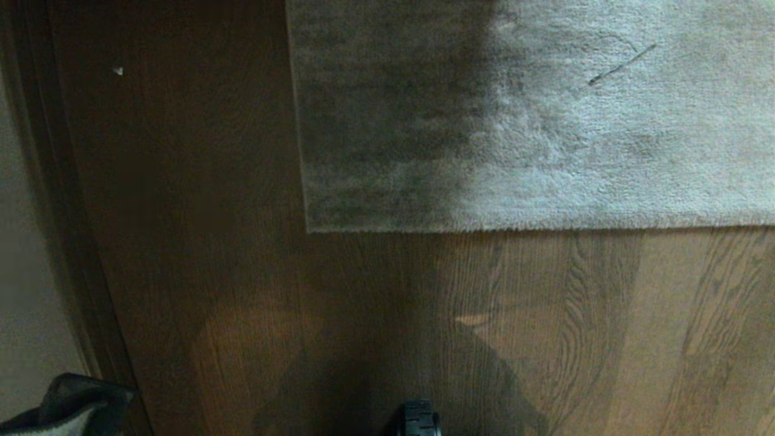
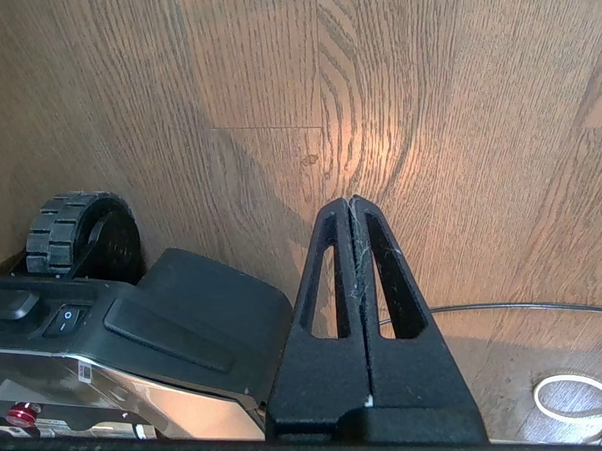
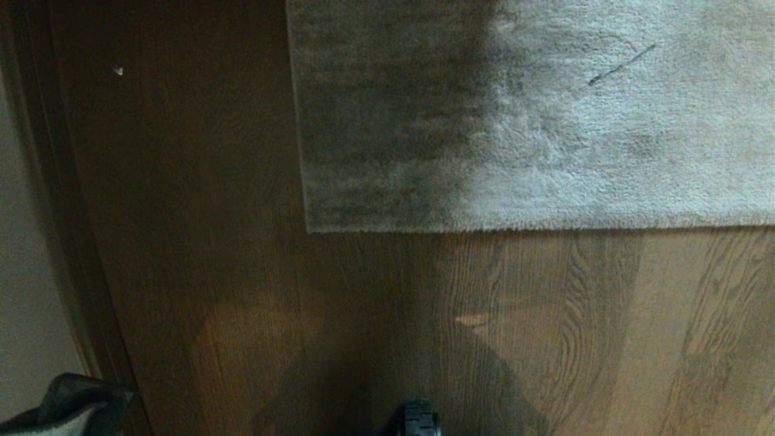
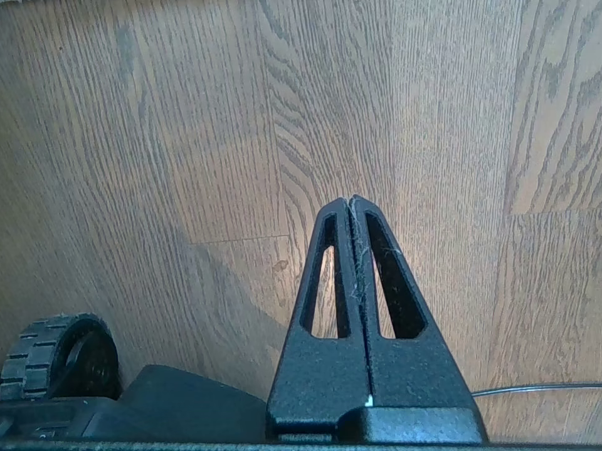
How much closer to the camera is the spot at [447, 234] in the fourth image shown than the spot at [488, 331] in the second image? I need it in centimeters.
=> 12.2
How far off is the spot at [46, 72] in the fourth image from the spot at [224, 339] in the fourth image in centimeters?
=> 36.2
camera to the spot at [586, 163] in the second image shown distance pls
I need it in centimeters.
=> 39.9
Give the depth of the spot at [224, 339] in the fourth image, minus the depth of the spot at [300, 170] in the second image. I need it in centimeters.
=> 8.0
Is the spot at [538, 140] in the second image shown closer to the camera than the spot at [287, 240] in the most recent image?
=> yes
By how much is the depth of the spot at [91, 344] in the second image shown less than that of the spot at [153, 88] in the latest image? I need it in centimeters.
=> 8.9
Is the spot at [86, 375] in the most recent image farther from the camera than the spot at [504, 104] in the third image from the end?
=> yes
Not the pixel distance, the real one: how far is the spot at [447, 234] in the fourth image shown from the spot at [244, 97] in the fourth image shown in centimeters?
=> 27.0
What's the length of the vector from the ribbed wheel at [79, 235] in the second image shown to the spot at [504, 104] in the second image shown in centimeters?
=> 44.8
